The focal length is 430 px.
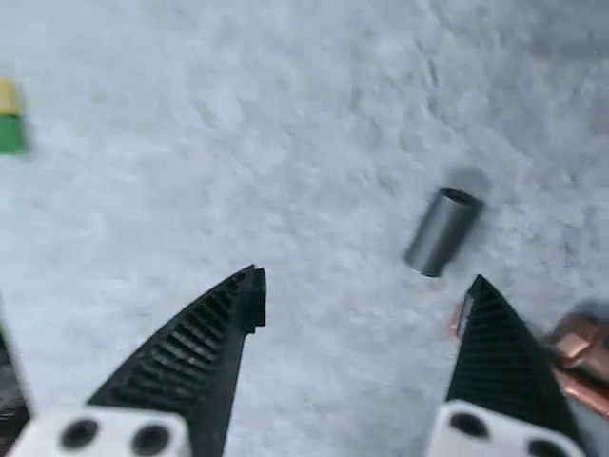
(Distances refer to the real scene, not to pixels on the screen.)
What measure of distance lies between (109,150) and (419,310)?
9.52 inches

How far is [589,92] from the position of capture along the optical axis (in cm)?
14.2

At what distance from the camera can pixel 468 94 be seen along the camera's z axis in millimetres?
163

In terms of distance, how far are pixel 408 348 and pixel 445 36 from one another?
0.442 feet

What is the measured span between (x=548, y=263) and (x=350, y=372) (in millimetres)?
112

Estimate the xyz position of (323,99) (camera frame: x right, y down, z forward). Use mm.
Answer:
(12, -57, 199)

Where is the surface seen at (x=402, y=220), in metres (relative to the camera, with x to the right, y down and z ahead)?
(0.046, -0.001, 0.191)

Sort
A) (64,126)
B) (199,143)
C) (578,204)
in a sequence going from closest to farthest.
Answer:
(578,204) < (199,143) < (64,126)

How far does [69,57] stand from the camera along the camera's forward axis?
318 mm

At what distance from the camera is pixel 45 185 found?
385 mm

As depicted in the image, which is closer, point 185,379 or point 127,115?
point 185,379

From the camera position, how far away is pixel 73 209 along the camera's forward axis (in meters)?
0.36

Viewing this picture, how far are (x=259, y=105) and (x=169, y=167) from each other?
3.38 inches

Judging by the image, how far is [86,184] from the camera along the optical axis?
343 millimetres

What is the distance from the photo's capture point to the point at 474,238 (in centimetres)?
17.5

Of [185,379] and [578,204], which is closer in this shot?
[185,379]

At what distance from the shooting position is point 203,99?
0.807 feet

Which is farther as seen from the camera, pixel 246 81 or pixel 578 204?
pixel 246 81

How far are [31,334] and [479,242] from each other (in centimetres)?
48.9

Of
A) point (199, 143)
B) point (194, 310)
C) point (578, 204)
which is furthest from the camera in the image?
point (199, 143)

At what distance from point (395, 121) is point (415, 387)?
124mm

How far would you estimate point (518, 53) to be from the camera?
150mm

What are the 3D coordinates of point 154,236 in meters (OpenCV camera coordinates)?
(-0.100, 0.009, 0.302)
